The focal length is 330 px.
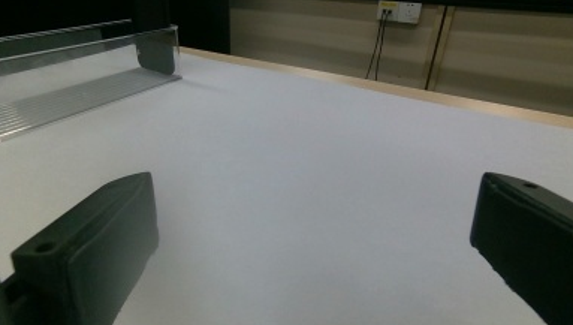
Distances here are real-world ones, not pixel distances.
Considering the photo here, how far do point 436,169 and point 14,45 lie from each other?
18.62 inches

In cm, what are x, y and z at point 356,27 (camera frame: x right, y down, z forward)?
(32.0, -61.2, 147.4)

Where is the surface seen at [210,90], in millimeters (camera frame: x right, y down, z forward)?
(-103, -97, 437)

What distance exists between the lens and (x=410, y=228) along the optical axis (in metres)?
0.221

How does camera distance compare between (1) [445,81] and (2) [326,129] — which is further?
(1) [445,81]

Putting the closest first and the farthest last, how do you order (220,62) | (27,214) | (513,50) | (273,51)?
(27,214) < (220,62) < (513,50) < (273,51)

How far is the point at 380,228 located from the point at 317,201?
49mm

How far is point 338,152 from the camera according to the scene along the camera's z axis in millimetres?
306

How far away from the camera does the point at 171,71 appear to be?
0.455m

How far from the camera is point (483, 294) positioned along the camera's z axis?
0.179 metres

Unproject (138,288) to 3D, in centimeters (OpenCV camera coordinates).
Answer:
(-8.2, 6.9, 17.8)

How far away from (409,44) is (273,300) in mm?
1477

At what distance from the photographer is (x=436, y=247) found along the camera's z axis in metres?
0.207

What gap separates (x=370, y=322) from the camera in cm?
16.4

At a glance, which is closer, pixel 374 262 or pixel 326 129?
pixel 374 262

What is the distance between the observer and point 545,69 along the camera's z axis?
1.253m

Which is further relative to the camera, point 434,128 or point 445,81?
point 445,81

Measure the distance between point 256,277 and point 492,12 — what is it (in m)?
1.478

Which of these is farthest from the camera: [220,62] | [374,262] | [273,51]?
[273,51]

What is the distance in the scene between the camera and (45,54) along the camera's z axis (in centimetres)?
32.1

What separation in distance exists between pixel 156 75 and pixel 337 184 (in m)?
0.310

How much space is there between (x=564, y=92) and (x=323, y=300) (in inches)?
61.22

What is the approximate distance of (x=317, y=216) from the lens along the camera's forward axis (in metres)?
0.230
